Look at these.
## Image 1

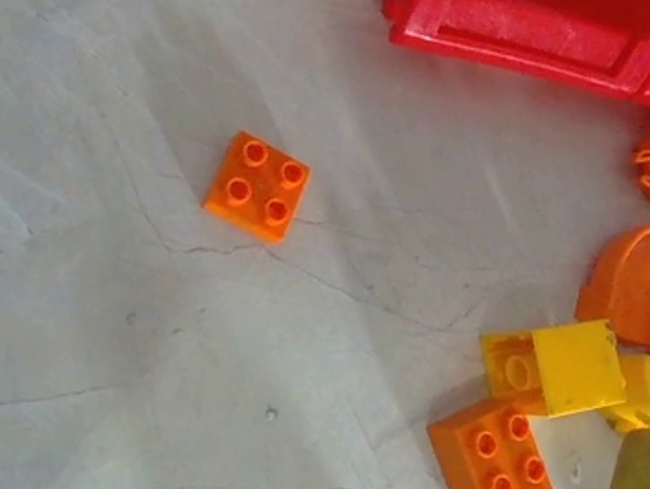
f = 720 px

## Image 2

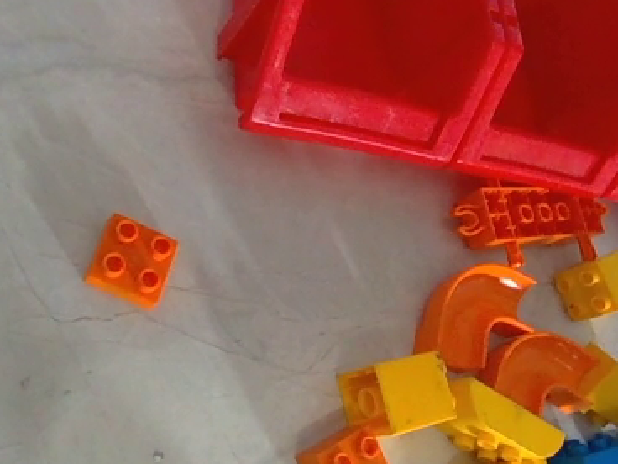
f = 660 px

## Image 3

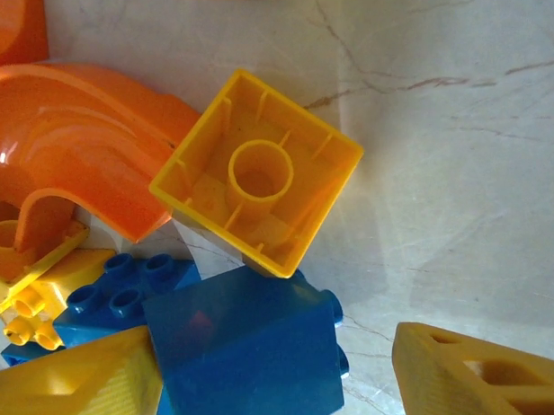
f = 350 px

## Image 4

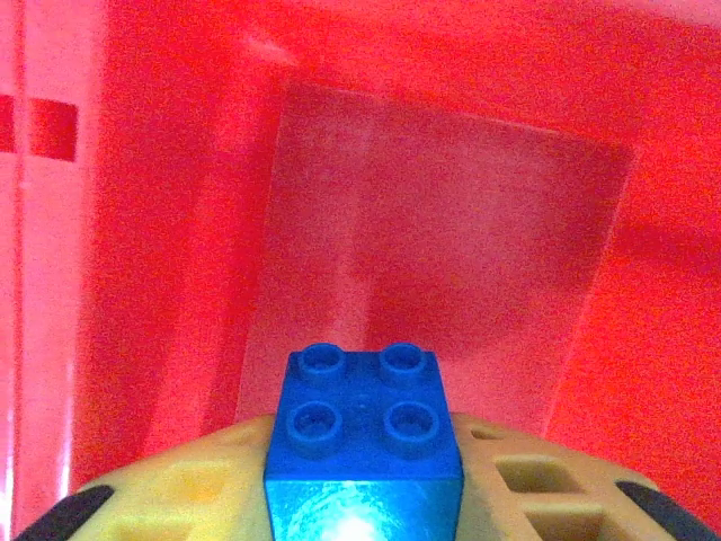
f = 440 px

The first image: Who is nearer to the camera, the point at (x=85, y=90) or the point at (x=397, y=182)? The point at (x=85, y=90).
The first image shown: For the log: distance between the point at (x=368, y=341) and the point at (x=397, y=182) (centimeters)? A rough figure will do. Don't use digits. Seven centimetres.
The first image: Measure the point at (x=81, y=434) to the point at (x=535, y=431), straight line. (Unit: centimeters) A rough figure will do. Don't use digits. Eighteen centimetres.
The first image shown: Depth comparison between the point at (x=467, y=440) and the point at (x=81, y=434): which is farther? The point at (x=467, y=440).
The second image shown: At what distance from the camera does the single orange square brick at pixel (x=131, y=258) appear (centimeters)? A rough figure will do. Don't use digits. Twenty-seven centimetres.
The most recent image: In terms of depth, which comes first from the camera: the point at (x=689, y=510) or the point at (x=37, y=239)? The point at (x=37, y=239).
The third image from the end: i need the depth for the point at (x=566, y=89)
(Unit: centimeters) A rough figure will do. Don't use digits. Forty-four centimetres.
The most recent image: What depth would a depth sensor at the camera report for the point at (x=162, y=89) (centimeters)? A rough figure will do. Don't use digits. Six centimetres.
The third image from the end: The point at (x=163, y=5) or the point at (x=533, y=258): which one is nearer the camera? The point at (x=163, y=5).
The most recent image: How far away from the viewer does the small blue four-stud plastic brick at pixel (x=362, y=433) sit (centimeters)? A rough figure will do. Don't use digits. Seven centimetres.
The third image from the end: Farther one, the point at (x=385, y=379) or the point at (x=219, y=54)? The point at (x=219, y=54).
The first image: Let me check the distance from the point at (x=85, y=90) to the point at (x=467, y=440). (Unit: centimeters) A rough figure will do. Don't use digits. Nineteen centimetres.
